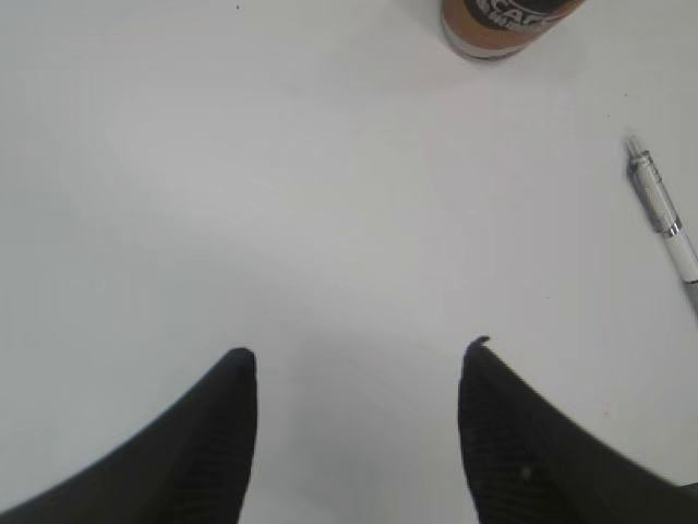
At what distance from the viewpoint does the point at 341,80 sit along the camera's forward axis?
0.302 metres

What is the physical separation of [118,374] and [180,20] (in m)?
0.191

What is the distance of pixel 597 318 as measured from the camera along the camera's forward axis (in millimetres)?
325

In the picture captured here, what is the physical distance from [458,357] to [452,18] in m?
0.189

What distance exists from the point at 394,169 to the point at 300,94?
67 mm

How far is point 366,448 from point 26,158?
23.8cm

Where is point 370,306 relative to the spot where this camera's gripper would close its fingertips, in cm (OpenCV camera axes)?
(1.0, 0.4, 18.4)

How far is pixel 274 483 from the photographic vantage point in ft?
0.976

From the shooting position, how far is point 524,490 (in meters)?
0.083

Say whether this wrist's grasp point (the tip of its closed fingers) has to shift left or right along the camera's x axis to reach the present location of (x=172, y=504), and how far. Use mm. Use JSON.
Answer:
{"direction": "left", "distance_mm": 25}

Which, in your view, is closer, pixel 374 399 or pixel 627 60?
pixel 374 399

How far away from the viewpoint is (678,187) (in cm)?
33.3

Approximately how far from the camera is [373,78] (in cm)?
30.4

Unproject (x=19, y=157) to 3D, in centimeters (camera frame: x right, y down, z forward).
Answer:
(-16.9, -4.4, 27.8)

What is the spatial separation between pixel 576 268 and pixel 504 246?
0.047m

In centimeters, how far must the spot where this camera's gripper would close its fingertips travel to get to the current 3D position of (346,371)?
18.7

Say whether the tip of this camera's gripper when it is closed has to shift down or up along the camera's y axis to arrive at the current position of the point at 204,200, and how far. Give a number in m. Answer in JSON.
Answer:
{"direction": "up", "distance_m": 0.055}

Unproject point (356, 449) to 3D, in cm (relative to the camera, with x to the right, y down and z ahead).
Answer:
(0.4, 11.6, 30.4)

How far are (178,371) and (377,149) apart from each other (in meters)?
0.164

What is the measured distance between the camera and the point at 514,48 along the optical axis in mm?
288

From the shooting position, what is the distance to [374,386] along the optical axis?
1.002 ft

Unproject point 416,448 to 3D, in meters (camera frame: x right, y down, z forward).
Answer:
(0.038, 0.117, 0.309)

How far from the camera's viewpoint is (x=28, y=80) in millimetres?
278

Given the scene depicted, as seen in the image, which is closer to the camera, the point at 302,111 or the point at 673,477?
the point at 302,111

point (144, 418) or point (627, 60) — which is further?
point (627, 60)
